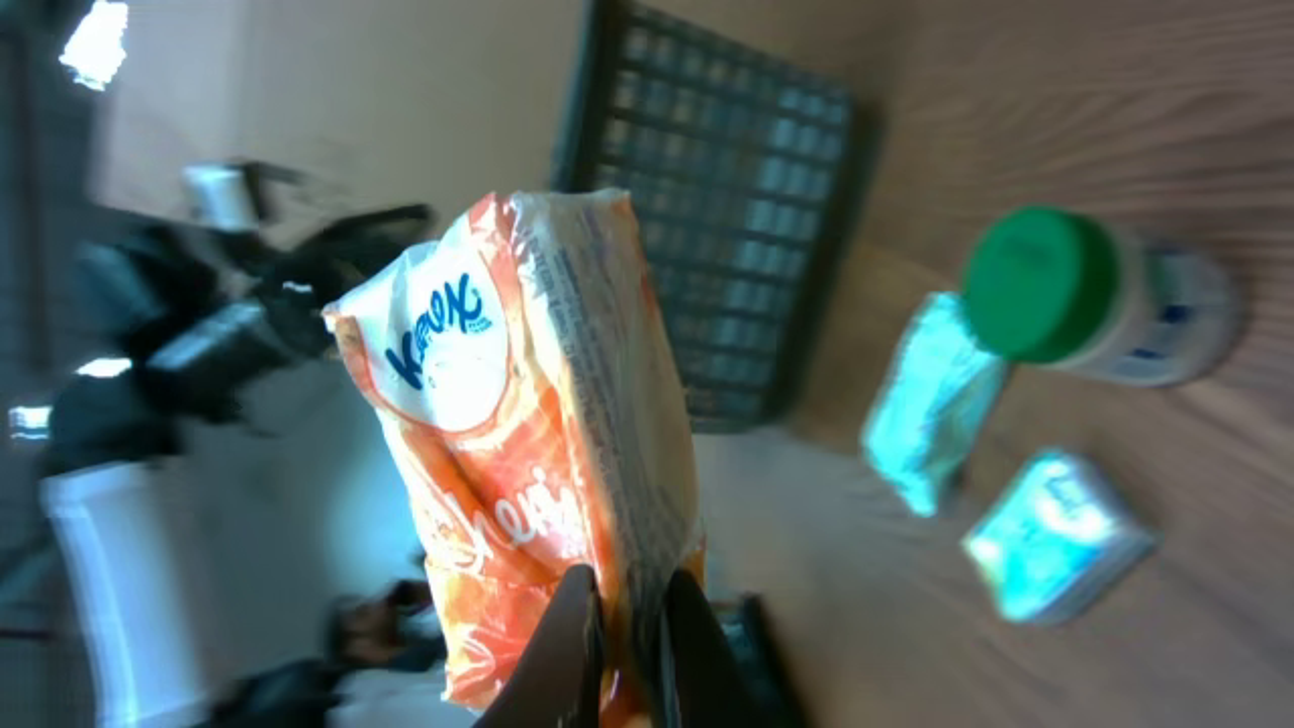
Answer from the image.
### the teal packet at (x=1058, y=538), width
About 78 millimetres

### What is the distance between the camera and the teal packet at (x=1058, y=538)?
About 306 millimetres

